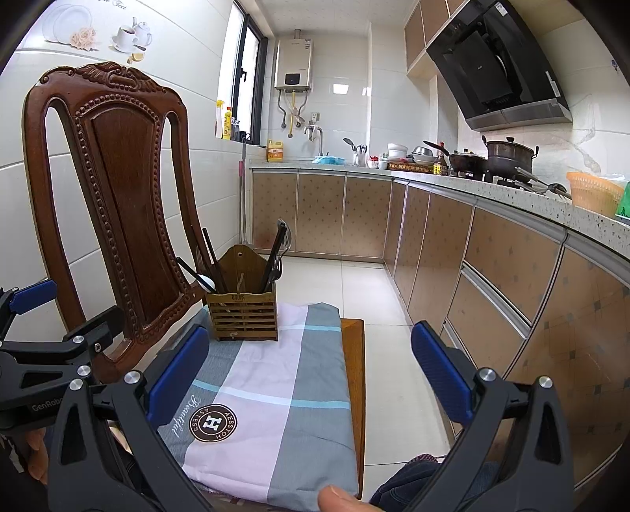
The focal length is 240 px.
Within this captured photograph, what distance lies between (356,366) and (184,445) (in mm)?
348

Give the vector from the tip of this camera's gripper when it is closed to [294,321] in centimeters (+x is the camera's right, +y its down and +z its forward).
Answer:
(-4.3, 12.0, 43.9)

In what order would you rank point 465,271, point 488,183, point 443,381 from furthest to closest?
point 465,271
point 488,183
point 443,381

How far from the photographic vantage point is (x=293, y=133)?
2204mm

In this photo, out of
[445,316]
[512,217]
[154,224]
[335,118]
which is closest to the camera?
[154,224]

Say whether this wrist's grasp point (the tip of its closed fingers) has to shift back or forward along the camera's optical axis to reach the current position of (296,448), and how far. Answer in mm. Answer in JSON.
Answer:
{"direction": "forward", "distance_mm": 132}

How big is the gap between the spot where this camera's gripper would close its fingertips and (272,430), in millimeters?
283

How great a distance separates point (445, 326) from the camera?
2.654 ft

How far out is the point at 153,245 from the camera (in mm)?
408

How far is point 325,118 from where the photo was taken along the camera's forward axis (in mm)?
2108

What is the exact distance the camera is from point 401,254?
59.72 inches

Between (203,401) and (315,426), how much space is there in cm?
19.5

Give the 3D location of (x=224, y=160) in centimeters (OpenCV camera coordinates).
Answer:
(-53.4, -58.5, 133.6)

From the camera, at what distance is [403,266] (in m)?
1.441

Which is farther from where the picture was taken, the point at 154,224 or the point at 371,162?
the point at 371,162

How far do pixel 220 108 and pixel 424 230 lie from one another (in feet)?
4.556

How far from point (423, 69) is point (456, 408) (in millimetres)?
2237

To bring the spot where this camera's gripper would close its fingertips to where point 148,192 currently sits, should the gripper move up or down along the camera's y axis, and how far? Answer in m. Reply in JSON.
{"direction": "up", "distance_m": 0.162}

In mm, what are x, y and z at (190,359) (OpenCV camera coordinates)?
(-53, 46, 91)

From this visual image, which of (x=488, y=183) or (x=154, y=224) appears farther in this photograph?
(x=488, y=183)

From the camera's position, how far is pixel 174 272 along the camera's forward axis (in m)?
0.462

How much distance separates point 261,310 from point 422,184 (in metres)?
1.093

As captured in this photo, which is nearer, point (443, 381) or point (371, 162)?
point (443, 381)

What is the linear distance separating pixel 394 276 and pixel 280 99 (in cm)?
199.2

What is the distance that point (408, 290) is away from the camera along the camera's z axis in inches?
51.66

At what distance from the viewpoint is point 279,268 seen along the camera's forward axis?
482mm

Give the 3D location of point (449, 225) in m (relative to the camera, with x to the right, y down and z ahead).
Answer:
(0.550, -0.123, 0.850)
